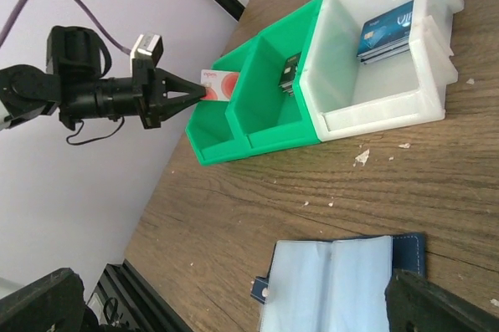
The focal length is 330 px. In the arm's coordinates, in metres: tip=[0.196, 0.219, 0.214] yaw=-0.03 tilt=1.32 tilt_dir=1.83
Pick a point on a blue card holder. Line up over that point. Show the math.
Blue card holder: at (340, 302)
Going straight down, the gripper lands: below the image
Gap right in the image ≈ -0.072 m
Gap up in the image ≈ 0.068 m
Image right, in the arm's axes = (cos(yaw), sin(yaw)) = (cos(-0.03), sin(-0.03)) = (1.000, -0.030)
Image up, in the arm's axes = (-sin(yaw), cos(yaw)) = (0.030, 1.000)
Move = gap right × image right + gap up × image up = -0.072 × (1.000, -0.030) + 0.068 × (0.030, 1.000) = (-0.070, 0.070) m
New position = tip + move = (0.196, 0.219) + (-0.070, 0.070) = (0.126, 0.289) m
Distance to move = √((-0.070)² + 0.070²) = 0.099 m
Lined up before the move (within 0.02 m)? 0.099 ≥ 0.02, so no
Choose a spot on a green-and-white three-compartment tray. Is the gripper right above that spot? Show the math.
Green-and-white three-compartment tray: at (256, 143)
Going straight down, the gripper lands: below the image
Gap right in the image ≈ -0.122 m
Gap up in the image ≈ 0.279 m
Image right, in the arm's axes = (cos(yaw), sin(yaw)) = (cos(-0.03), sin(-0.03)) = (1.000, -0.030)
Image up, in the arm's axes = (-sin(yaw), cos(yaw)) = (0.030, 1.000)
Move = gap right × image right + gap up × image up = -0.122 × (1.000, -0.030) + 0.279 × (0.030, 1.000) = (-0.114, 0.283) m
New position = tip + move = (0.196, 0.219) + (-0.114, 0.283) = (0.082, 0.502) m
Distance to move = √((-0.114)² + 0.283²) = 0.305 m
Lined up (within 0.02 m)? 0.305 ≥ 0.02, so no
